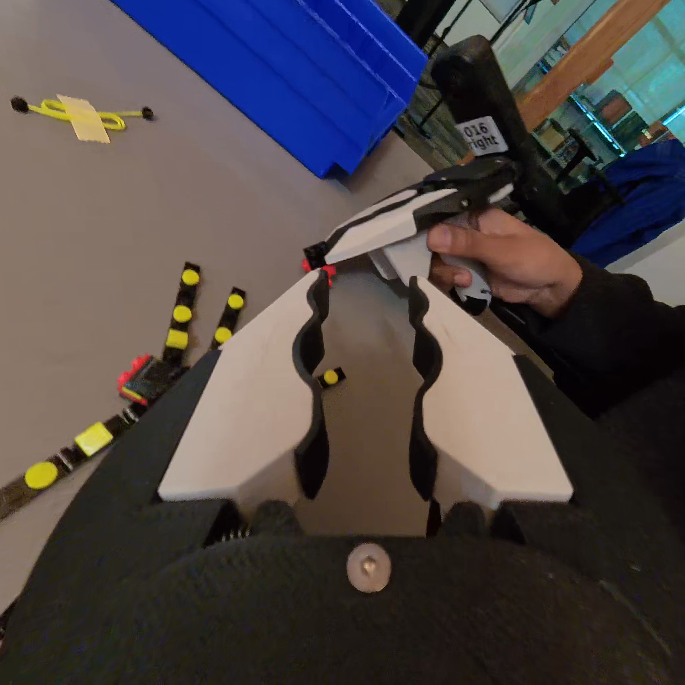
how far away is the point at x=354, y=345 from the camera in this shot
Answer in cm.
It's roughly 26.1cm from the lens.
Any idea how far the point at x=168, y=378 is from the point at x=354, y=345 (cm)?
About 12.8cm.
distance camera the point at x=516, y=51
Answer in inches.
Somewhere near 169.9in.
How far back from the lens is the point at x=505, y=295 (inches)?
Roughly 12.2in.
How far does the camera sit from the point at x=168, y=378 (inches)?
The camera is 6.3in from the point at x=168, y=378.
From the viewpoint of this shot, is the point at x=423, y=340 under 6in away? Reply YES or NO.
YES.
